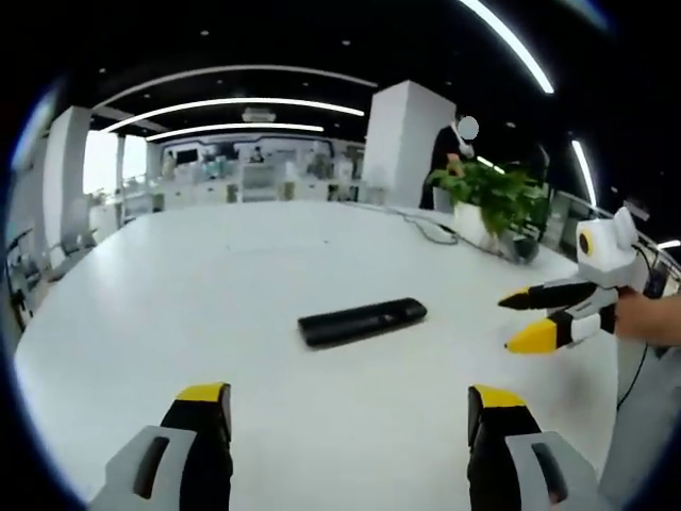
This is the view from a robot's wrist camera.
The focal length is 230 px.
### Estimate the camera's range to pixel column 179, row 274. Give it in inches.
10.9 in

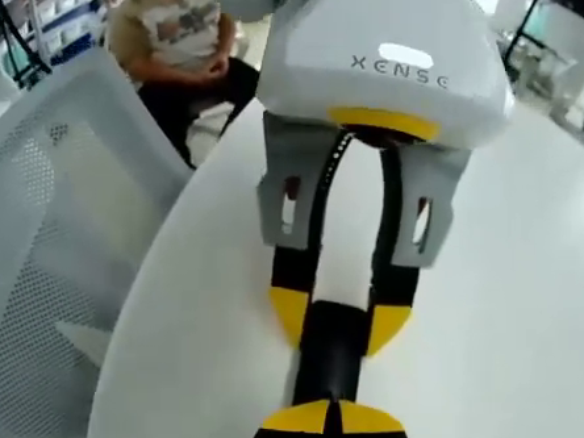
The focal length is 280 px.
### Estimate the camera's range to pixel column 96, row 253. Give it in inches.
9.5 in

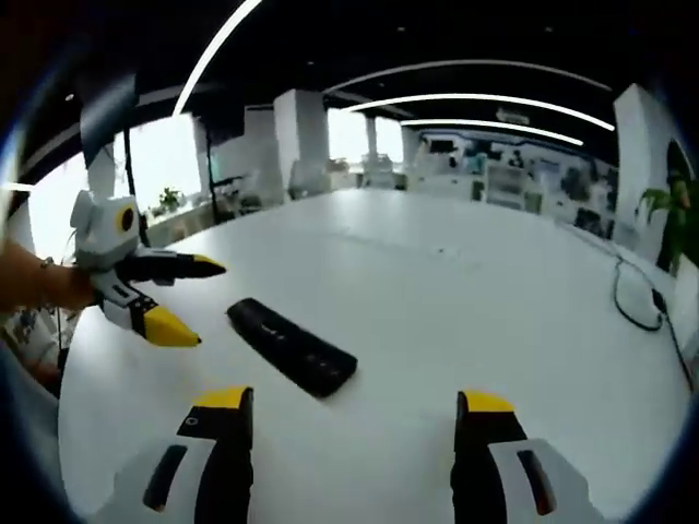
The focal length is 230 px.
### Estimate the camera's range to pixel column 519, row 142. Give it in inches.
116.3 in

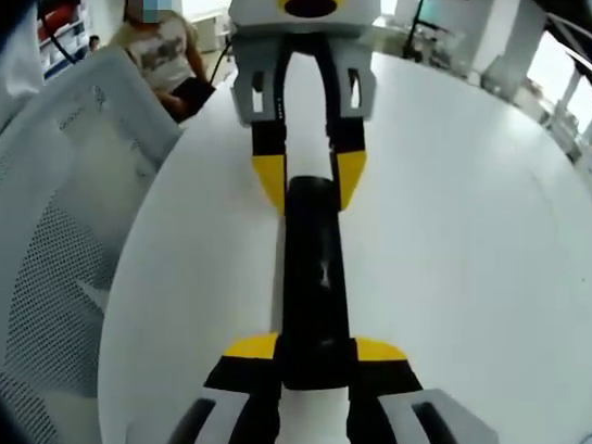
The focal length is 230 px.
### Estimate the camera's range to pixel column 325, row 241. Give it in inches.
5.3 in

